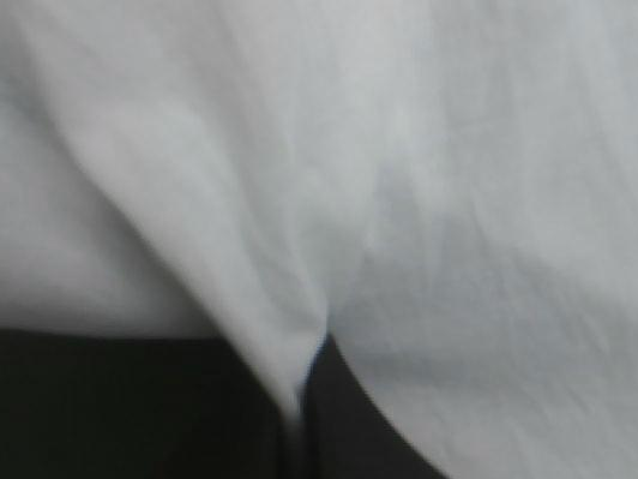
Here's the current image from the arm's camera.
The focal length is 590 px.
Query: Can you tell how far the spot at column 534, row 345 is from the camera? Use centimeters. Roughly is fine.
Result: around 12 cm
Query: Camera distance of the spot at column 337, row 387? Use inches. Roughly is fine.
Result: around 4 in
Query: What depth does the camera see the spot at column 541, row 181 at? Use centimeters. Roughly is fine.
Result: around 11 cm
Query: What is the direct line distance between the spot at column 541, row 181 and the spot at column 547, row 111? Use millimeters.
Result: around 13 mm
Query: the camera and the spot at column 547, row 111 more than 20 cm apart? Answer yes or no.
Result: no
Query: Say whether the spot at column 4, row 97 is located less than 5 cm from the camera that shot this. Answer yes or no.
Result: no
